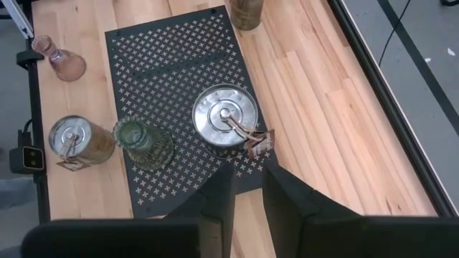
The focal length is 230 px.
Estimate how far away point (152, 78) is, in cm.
37.6
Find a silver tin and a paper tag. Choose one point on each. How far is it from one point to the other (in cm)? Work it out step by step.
Silver tin: at (82, 142), depth: about 39.9 cm
Paper tag: at (260, 147), depth: about 27.7 cm
Offset in the image plane: about 29.1 cm
Depth offset = 39.9 - 27.7 = 12.2 cm
Straight-line distance = sqrt(offset in the image plane^2 + depth offset^2) = sqrt(29.1^2 + 12.2^2) = 31.6 cm
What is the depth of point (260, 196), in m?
0.45
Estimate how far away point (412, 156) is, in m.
0.47
